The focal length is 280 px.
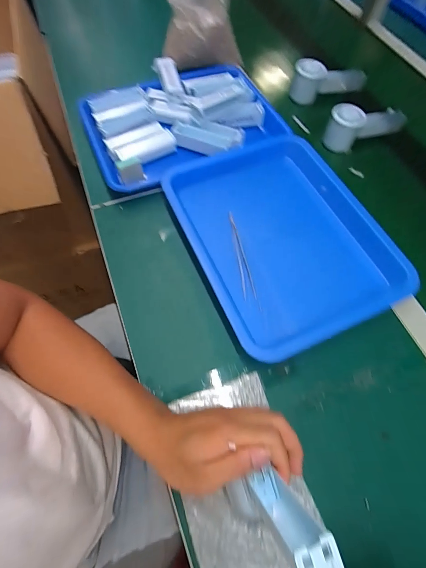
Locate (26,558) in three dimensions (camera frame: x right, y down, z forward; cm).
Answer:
(-15.6, 22.9, 23.7)

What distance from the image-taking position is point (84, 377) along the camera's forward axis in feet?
0.97

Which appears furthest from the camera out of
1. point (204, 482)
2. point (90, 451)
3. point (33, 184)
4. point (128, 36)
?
point (128, 36)

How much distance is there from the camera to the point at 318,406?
342 millimetres

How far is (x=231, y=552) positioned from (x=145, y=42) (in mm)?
1437

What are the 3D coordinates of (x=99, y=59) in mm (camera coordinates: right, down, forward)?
(-461, -911, 1152)

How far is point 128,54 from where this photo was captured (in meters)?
1.12

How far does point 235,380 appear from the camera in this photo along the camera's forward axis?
1.138ft

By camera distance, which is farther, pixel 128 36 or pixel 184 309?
pixel 128 36

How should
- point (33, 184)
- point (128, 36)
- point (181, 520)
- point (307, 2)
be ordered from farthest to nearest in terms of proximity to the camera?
point (128, 36), point (307, 2), point (33, 184), point (181, 520)

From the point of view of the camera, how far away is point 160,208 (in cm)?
43.9

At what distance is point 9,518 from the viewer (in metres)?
0.22

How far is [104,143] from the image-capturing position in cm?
48.0

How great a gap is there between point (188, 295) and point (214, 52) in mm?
526

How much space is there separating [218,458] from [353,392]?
199mm

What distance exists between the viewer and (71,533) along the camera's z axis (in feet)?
0.92

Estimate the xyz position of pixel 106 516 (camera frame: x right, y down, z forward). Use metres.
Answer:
(-0.141, 0.308, 0.375)

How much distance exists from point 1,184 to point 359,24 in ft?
3.37

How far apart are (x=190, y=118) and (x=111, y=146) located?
0.477ft

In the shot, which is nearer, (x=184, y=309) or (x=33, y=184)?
(x=184, y=309)

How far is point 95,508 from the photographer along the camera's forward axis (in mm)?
308

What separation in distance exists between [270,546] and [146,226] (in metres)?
0.41

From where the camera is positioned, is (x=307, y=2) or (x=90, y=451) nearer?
(x=90, y=451)
